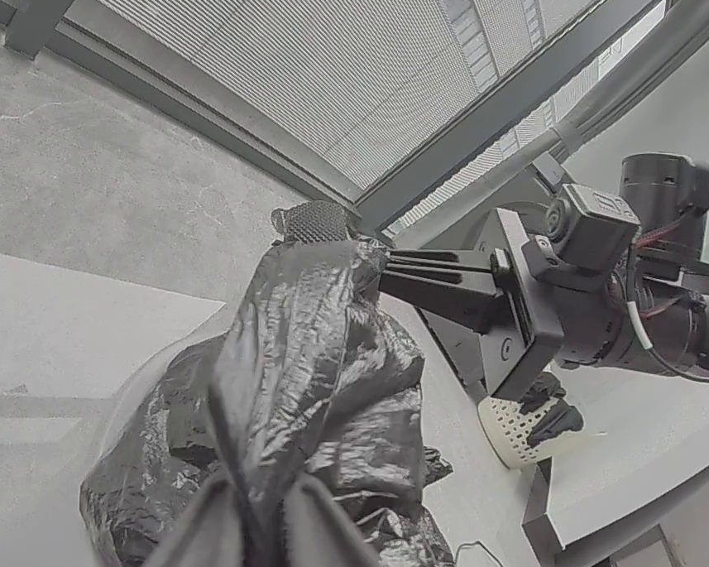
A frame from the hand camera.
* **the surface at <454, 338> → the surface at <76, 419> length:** 1.567 m.
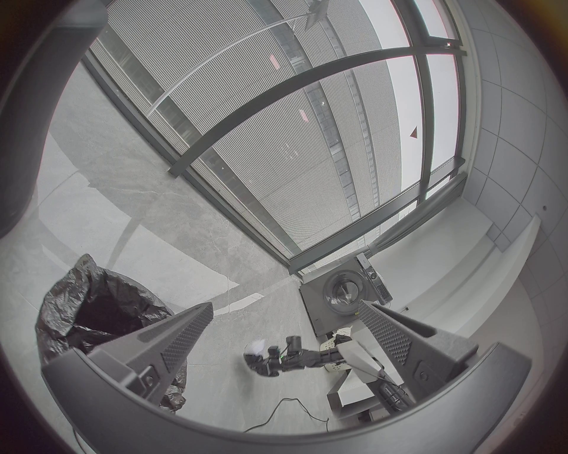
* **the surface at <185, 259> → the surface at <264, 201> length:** 0.748 m.
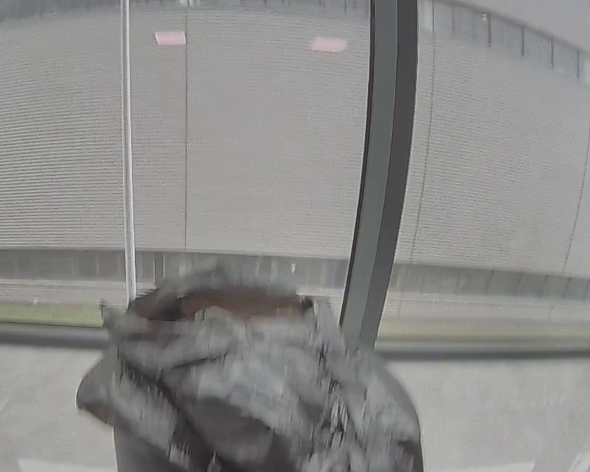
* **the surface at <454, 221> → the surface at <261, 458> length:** 1.346 m.
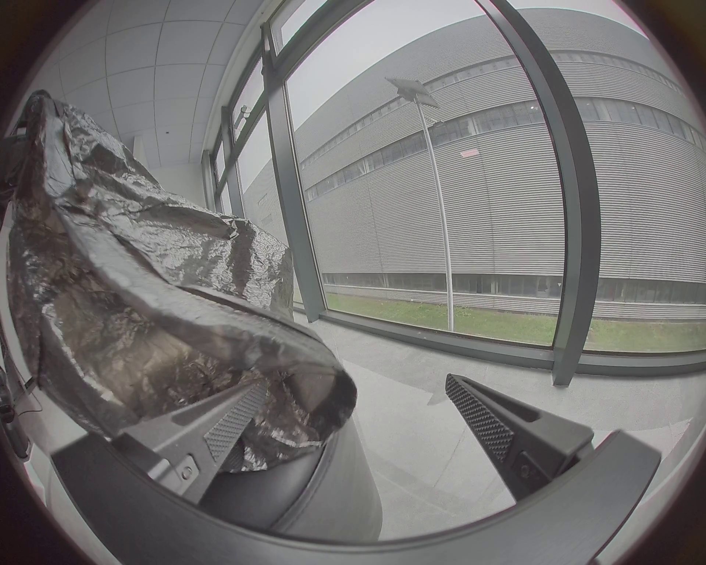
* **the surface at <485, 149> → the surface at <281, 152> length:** 1.298 m.
